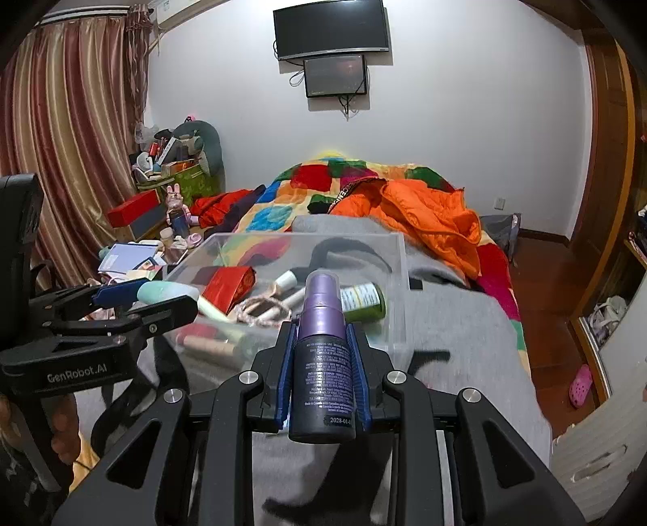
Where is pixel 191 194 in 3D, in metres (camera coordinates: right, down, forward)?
(-0.921, -0.536, 1.592)

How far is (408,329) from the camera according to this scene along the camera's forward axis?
159 mm

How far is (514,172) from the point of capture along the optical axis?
52.65 inches

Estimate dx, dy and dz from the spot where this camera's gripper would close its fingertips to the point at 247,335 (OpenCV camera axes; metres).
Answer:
(-0.054, 0.014, 0.050)

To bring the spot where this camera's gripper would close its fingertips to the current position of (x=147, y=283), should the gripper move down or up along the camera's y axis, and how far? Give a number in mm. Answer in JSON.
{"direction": "up", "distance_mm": 24}

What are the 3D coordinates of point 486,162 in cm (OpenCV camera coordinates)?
(121.4, -76.5, 137.7)

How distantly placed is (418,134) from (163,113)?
2.12m

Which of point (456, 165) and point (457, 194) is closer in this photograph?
point (457, 194)

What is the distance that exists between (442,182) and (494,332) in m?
0.74

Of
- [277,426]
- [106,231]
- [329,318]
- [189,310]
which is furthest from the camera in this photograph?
[106,231]

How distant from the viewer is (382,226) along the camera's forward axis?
50.2 centimetres

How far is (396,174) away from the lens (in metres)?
0.89

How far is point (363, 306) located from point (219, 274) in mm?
203

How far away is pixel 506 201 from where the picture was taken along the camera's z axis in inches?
58.80

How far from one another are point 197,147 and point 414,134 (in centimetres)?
159.1

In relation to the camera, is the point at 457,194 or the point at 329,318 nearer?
the point at 329,318

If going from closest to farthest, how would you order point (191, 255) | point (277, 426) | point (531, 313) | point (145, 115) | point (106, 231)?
point (277, 426) < point (191, 255) < point (531, 313) < point (106, 231) < point (145, 115)

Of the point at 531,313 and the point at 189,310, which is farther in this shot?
the point at 531,313

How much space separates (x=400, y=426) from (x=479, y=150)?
192.0 cm

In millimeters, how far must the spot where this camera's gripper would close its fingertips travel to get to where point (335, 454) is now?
107

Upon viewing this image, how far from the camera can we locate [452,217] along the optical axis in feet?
1.77

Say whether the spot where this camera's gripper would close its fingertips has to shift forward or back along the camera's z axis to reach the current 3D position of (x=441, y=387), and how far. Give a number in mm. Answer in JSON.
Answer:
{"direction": "forward", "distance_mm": 57}

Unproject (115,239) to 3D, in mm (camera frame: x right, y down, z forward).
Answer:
(-1500, -217, 1387)

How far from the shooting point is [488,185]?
147.2 cm

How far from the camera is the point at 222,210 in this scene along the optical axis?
1209 millimetres

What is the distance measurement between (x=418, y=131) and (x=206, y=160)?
1.55m

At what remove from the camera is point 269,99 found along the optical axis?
1.47m
